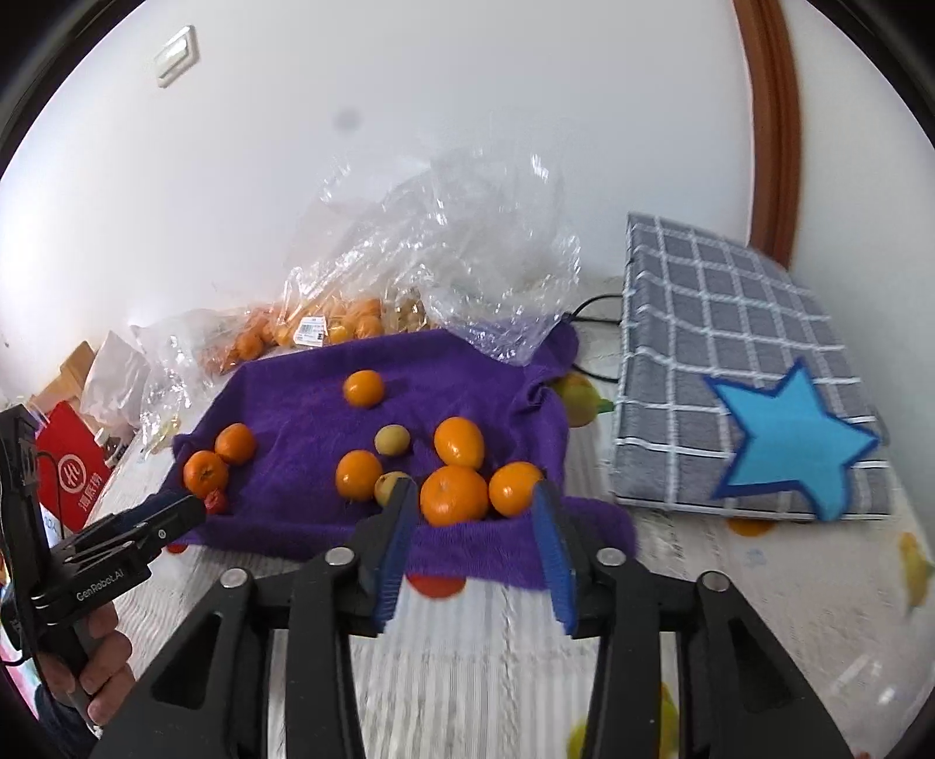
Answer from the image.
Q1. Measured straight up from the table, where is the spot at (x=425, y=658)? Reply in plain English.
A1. It's 0 mm up.

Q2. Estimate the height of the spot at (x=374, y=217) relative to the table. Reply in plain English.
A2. It's 136 mm up.

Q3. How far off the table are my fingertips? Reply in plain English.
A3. The tips are 84 mm up.

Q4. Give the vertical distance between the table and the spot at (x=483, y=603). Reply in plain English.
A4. It's 0 mm up.

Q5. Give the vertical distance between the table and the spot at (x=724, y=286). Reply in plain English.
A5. Its height is 58 mm.

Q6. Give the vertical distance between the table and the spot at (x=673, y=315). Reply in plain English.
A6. Its height is 46 mm.

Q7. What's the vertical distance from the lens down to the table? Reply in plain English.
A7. It's 193 mm up.

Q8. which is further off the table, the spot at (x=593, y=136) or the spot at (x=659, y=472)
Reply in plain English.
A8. The spot at (x=593, y=136) is higher.

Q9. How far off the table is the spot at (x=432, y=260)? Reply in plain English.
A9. It's 86 mm up.

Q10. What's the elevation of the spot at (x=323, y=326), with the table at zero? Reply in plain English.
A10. Its height is 35 mm.

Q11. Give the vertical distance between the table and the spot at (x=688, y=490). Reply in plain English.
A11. Its height is 21 mm.

